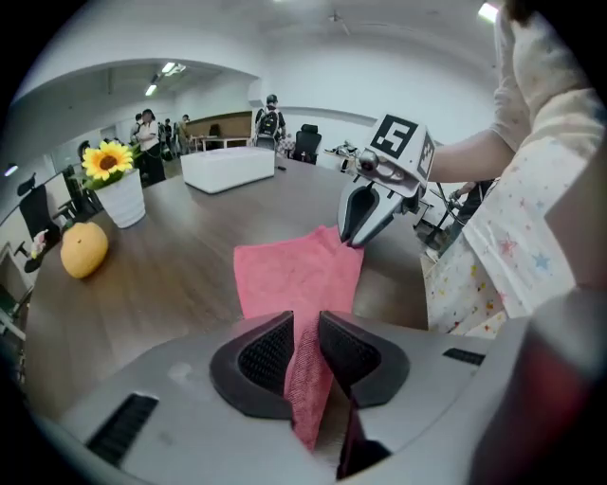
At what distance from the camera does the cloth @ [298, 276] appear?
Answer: 175 mm
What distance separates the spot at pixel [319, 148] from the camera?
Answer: 2507 mm
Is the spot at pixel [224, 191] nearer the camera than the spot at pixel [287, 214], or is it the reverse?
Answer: the spot at pixel [287, 214]
